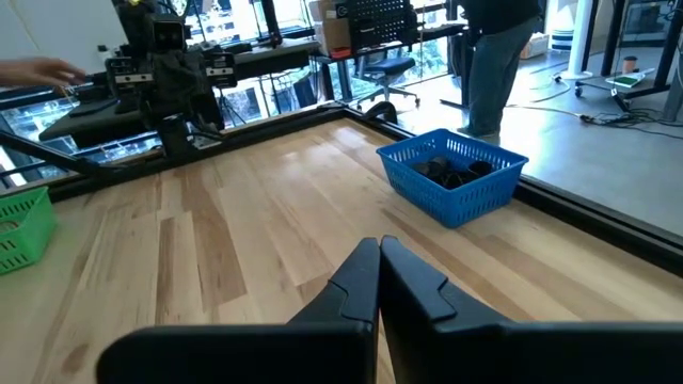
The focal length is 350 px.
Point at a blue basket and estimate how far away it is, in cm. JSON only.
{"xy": [456, 206], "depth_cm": 35.4}
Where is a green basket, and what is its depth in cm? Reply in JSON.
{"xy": [19, 243], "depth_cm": 42.8}
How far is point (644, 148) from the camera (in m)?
2.199
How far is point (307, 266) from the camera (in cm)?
36.3
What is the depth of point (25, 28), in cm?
243.6
